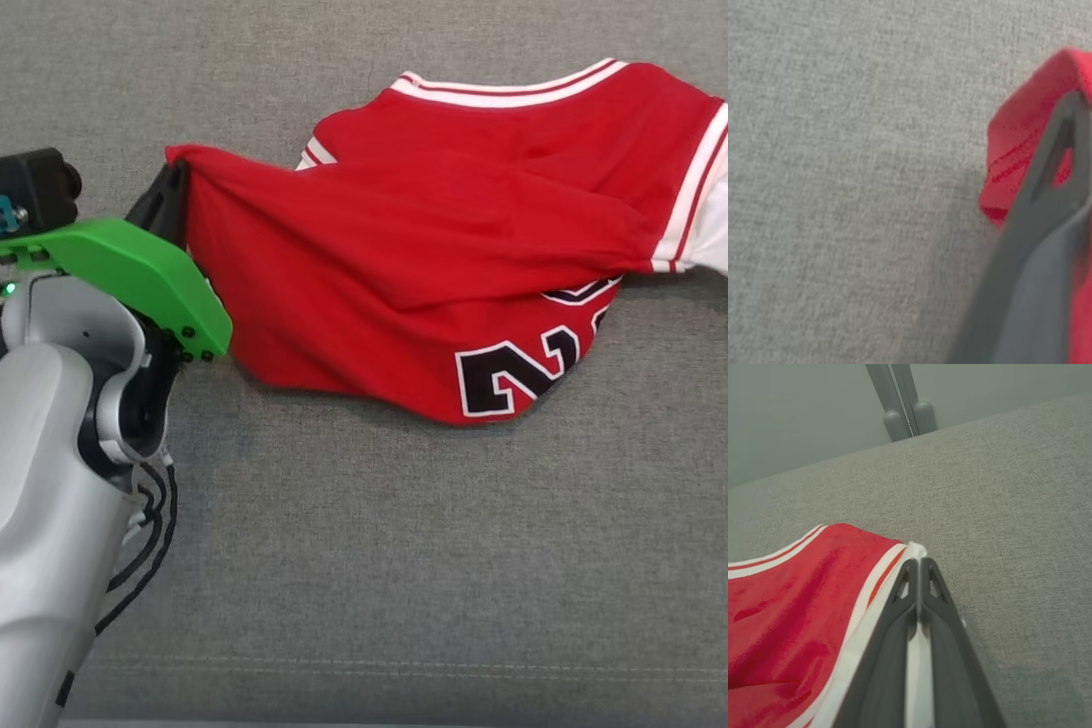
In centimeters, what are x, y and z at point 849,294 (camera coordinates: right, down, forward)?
(-1.5, 3.1, 18.9)

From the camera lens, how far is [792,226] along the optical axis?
0.643 feet

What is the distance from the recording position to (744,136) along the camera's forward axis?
207 millimetres

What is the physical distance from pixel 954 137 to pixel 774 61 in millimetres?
66

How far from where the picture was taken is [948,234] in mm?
198

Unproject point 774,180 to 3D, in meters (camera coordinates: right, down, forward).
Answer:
(-0.039, -0.001, 0.202)

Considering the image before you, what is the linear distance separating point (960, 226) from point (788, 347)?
57mm

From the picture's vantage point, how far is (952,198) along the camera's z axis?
8.01 inches

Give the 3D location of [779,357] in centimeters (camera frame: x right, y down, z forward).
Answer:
(-3.2, 4.4, 18.1)

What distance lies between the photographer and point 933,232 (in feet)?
0.650

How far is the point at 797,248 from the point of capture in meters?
0.193

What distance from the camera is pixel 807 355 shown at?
7.15 inches

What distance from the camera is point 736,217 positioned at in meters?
0.196

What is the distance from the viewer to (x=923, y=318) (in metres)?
0.187
